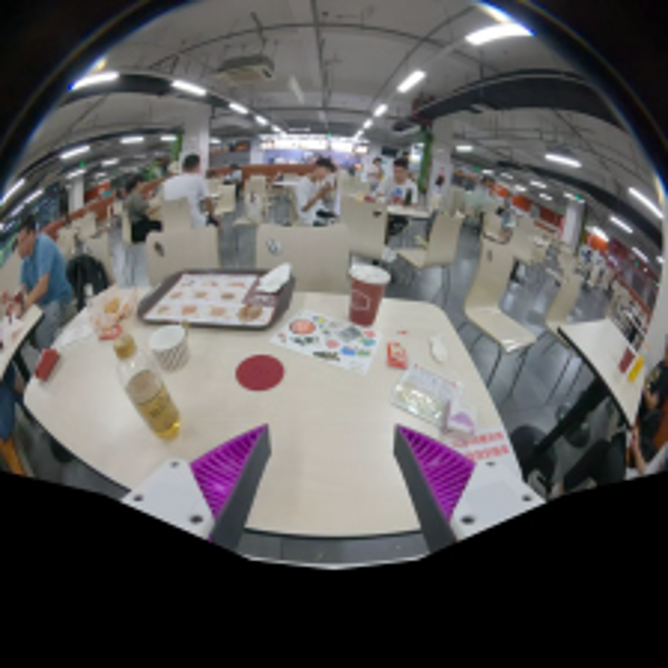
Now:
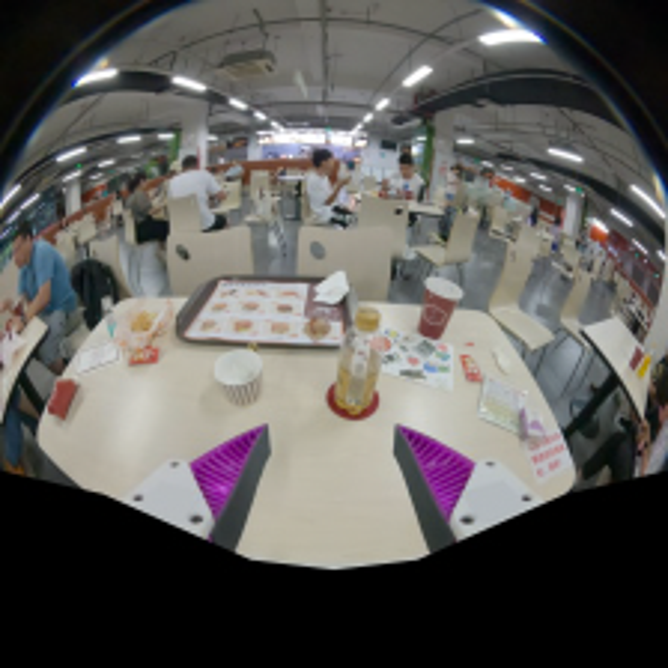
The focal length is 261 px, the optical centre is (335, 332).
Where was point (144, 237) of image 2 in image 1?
[139, 236]
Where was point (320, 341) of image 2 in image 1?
[248, 323]
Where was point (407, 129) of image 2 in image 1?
[406, 136]
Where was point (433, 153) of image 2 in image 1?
[431, 160]
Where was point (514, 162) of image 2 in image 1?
[514, 170]
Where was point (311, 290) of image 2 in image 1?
[257, 281]
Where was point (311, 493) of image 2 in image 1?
[198, 446]
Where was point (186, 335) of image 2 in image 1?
[145, 317]
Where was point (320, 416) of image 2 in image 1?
[226, 384]
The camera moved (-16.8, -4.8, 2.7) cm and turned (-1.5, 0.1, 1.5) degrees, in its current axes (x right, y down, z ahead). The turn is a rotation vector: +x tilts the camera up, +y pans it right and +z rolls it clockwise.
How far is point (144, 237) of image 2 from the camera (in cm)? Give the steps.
Same point in image 1: (139, 236)
Lens distortion: too large to triangulate
Depth by eye: about 190.7 cm
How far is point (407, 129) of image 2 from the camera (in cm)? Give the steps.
Same point in image 1: (406, 136)
Lens distortion: too large to triangulate
Depth by eye: about 572.5 cm
